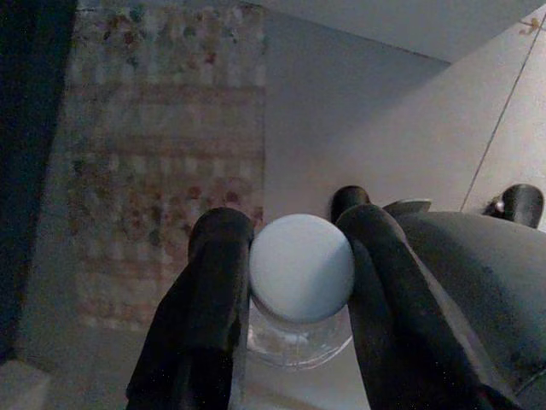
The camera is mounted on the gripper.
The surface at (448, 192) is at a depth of 61 centimeters.
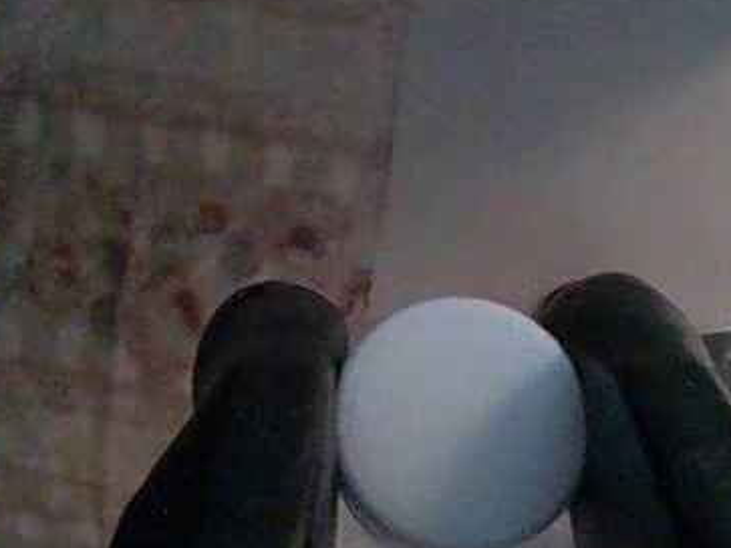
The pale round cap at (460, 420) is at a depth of 8 centimeters.
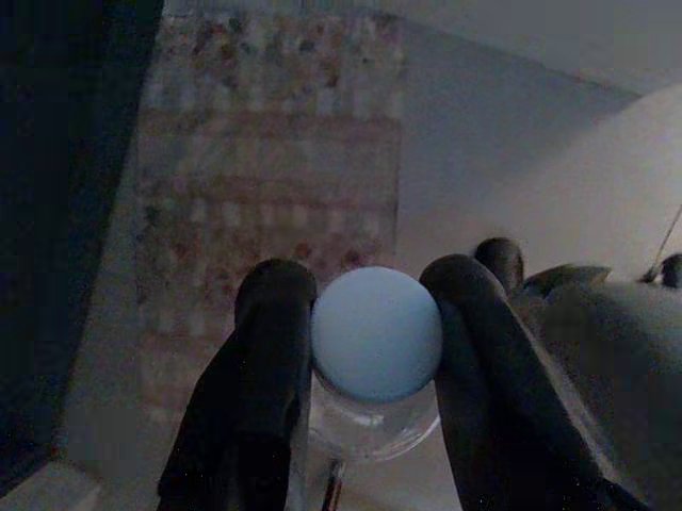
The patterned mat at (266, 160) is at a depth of 65 centimeters.
